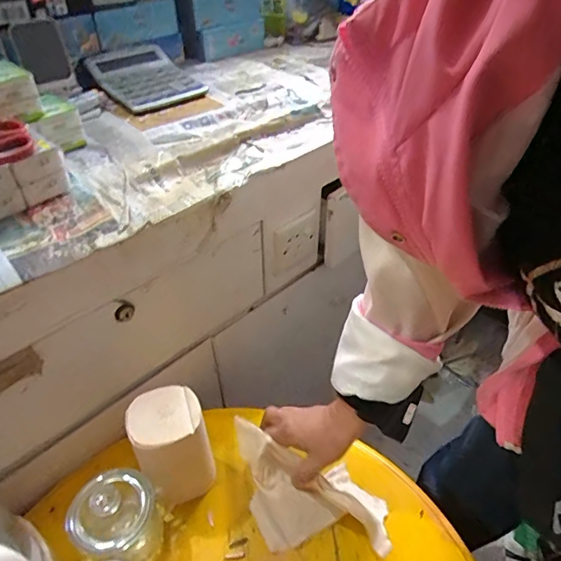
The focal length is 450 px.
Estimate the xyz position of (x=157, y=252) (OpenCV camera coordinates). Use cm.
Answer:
(-14.6, -3.3, 53.5)

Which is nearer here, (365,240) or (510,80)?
(510,80)

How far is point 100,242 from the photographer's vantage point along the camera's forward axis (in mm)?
484

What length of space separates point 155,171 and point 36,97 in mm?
159

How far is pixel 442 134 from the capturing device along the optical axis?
0.733 feet

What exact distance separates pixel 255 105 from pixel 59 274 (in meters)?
0.422

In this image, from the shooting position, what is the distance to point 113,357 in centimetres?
56.3

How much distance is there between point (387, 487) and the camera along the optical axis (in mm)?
571

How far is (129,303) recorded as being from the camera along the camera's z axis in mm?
542

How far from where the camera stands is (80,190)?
0.529 metres

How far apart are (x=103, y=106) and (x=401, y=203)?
0.573 meters

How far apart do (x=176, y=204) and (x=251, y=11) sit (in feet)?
1.864

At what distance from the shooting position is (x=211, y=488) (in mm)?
577

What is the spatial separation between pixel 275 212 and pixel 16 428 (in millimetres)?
417

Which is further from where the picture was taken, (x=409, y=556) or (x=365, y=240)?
(x=409, y=556)

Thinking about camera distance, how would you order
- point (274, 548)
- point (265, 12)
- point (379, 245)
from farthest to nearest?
point (265, 12)
point (274, 548)
point (379, 245)

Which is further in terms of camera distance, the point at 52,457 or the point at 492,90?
the point at 52,457

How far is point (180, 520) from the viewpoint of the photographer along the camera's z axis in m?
0.551

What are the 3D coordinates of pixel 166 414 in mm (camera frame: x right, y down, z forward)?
(-126, 148, 498)

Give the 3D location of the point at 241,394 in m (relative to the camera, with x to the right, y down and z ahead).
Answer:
(-0.069, 0.204, 0.805)

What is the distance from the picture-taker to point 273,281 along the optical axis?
740 mm

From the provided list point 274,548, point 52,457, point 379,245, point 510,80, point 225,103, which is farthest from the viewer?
point 225,103

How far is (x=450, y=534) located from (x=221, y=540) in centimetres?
27.2
